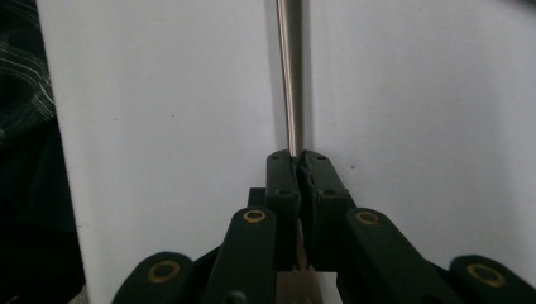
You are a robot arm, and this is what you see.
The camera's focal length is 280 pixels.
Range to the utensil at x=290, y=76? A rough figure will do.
104 mm.

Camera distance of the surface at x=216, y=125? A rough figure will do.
Around 124 mm.

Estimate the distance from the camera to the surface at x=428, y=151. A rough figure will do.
114 mm.

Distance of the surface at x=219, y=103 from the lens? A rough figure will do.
About 123 mm from the camera.

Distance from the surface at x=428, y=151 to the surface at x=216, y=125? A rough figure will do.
approx 91 mm

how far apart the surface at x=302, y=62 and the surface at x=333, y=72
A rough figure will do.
The distance is about 17 mm.

